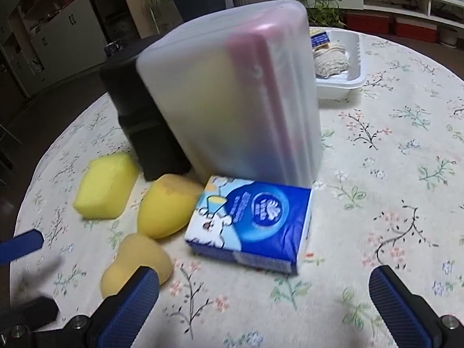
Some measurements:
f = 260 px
**Question:** Which is nearer the right edge of the frame, the blue tissue pack or the yellow block sponge at (106, 191)?
A. the blue tissue pack B. the yellow block sponge
**Answer:** A.

**Question:** Suppose the yellow wedge sponge at (168, 210) and the blue tissue pack swapped spots. In the image, which side of the yellow wedge sponge at (168, 210) would the blue tissue pack then be on: left or right?
A. left B. right
**Answer:** A.

